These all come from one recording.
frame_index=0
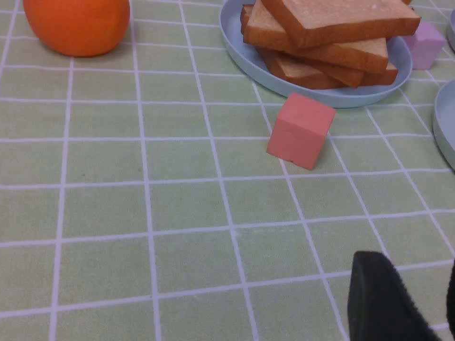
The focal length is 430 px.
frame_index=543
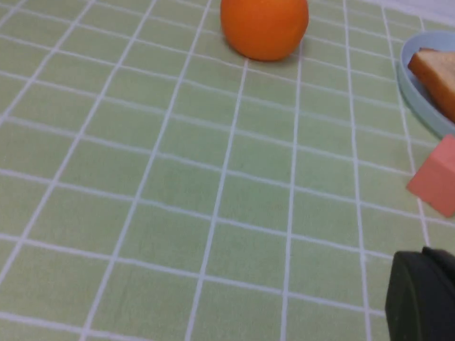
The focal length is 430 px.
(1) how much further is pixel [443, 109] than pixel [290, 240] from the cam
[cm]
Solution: 9.4
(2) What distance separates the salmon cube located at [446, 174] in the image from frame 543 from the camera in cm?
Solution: 27.6
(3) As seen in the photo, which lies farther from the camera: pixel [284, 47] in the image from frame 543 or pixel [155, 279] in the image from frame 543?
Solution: pixel [284, 47] in the image from frame 543
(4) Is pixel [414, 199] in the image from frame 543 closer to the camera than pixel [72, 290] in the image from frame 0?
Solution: no
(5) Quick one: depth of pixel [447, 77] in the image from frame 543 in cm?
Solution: 34.4
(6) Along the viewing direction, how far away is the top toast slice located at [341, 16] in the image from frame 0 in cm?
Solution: 32.9
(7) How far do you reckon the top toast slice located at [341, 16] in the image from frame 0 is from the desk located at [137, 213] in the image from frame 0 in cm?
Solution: 21.6
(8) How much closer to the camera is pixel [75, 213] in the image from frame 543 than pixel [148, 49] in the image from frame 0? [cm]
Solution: 12.7
